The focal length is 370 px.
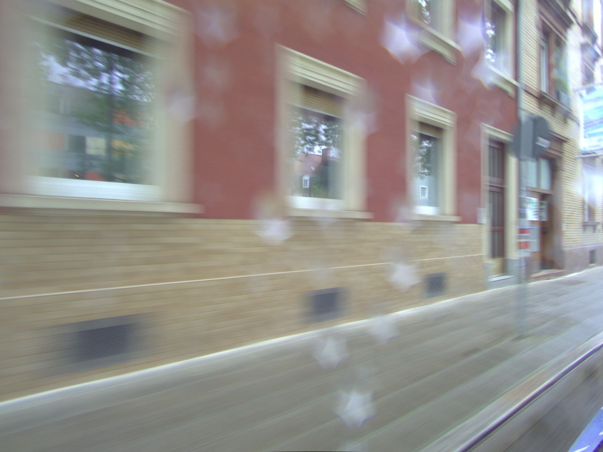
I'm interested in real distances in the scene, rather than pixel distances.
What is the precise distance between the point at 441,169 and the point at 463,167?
585 mm

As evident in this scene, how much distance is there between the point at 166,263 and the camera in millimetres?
3804

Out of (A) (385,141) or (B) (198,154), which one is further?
(A) (385,141)

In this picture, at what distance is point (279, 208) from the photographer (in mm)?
4636

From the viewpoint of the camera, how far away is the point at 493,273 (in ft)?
28.1

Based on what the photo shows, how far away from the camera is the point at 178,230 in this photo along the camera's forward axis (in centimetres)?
388

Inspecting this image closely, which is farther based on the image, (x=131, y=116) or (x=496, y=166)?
(x=496, y=166)

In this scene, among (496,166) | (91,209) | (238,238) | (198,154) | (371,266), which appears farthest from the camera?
(496,166)

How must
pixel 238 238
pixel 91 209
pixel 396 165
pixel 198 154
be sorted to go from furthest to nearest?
pixel 396 165 → pixel 238 238 → pixel 198 154 → pixel 91 209

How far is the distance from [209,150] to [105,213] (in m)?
1.21

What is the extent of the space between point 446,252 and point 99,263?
5.72 m

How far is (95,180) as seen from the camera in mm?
3618

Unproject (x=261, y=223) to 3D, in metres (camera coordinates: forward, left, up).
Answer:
(4.46, 0.47, 0.03)

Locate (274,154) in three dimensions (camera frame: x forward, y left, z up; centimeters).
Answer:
(458, 32, 85)

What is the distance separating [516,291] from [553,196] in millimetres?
4003

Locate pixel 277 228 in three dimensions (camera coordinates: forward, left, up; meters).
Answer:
(4.61, 0.28, -0.03)

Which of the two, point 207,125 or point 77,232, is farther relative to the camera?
point 207,125

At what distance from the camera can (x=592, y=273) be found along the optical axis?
11278 millimetres

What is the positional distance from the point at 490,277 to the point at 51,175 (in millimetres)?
7910

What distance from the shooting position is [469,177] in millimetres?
7498

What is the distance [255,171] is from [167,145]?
103 cm

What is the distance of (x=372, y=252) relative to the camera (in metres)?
5.67

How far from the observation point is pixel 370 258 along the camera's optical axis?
5.65 meters
